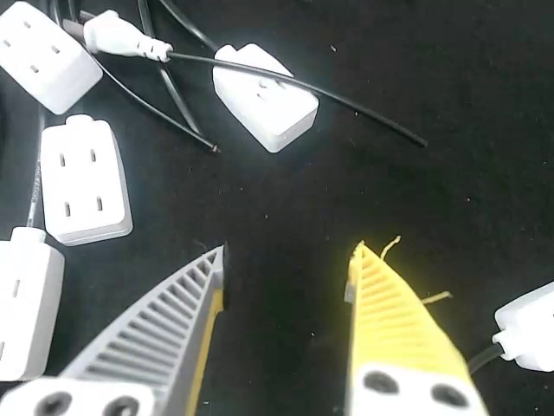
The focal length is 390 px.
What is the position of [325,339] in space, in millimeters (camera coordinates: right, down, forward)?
(25, 58, 169)

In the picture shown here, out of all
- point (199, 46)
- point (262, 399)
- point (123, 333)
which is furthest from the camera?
point (199, 46)

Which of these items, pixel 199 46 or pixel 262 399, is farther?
pixel 199 46

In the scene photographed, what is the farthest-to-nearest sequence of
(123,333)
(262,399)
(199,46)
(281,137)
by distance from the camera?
(199,46)
(281,137)
(262,399)
(123,333)

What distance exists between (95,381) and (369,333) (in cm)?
5.8

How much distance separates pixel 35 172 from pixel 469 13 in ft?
0.858

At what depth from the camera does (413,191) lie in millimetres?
197

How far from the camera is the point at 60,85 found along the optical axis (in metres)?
0.165

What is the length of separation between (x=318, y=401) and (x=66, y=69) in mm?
171

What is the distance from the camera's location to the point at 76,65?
16.6cm

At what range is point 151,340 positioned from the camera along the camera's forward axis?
88 millimetres

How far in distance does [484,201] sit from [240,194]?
0.124m

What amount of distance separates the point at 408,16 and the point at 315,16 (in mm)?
58

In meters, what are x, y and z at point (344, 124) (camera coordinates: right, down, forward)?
(0.040, -0.041, 0.205)

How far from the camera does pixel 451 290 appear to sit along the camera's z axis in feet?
0.601

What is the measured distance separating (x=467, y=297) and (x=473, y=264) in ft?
0.054

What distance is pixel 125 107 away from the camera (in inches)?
7.52

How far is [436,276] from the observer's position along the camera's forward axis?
18.5 centimetres

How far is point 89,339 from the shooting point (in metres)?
0.157

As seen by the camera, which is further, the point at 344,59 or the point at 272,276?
the point at 344,59

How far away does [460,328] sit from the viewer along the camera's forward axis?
0.584 ft

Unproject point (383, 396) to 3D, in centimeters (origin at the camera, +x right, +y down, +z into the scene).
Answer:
(2.1, 3.5, 7.2)

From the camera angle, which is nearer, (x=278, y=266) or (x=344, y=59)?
(x=278, y=266)
